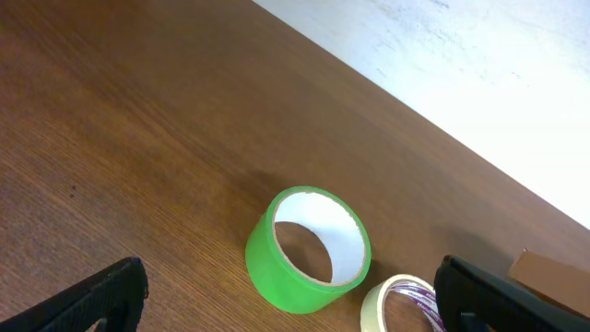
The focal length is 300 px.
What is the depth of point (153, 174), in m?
0.25
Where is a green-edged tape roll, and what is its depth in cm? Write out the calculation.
Pixel: (304, 206)
Edges: (262, 295), (349, 209)
Size in pixels = √((349 − 262)² + (295 − 209)²) = 122 px
True size ≈ 9.7 cm
Depth = focal length × true size ÷ size in pixels = 300 × 9.7 ÷ 122 = 23.9 cm
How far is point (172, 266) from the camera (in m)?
0.21
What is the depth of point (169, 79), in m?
0.34
